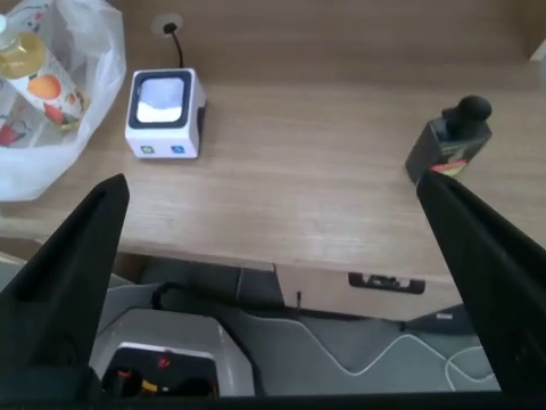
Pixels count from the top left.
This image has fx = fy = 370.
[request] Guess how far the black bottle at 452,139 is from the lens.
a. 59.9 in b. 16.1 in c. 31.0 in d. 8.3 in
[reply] b
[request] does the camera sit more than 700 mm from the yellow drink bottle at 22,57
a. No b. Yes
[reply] a
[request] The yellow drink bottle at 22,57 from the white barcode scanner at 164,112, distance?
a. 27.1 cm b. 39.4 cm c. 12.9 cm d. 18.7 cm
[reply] d
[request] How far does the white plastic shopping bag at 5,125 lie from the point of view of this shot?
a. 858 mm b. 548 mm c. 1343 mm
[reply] b
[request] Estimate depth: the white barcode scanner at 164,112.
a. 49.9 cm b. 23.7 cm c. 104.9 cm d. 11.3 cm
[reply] a
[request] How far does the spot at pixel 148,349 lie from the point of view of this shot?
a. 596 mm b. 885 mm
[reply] b
